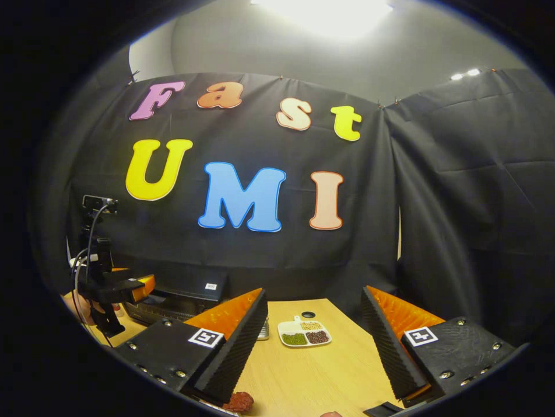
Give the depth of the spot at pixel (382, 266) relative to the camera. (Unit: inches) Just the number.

32.0

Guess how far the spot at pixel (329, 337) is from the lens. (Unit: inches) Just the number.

16.6

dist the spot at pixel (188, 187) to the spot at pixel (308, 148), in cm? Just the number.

59.6

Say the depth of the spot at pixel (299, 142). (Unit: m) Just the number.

0.856

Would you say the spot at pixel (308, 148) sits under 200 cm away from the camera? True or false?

true

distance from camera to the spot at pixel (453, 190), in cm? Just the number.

53.7

